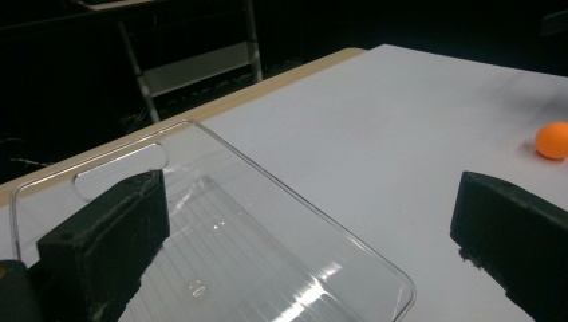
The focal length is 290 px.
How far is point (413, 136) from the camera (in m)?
0.386
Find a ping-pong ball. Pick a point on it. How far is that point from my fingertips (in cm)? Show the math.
Where the fingertips would meet: pixel (308, 180), depth ≈ 11.4 cm
Ping-pong ball: pixel (551, 137), depth ≈ 31.4 cm
Ahead = object depth − fingertip depth = 31.4 − 11.4 = 20.0 cm
Right of the fingertips ≈ 28.1 cm
Down from the fingertips ≈ -3.3 cm
Distance = √(ahead² + right² + down²) = √(20.0² + 28.1² + (-3.3)²) = 34.6 cm
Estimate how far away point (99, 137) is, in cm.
137.2
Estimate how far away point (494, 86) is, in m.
0.480
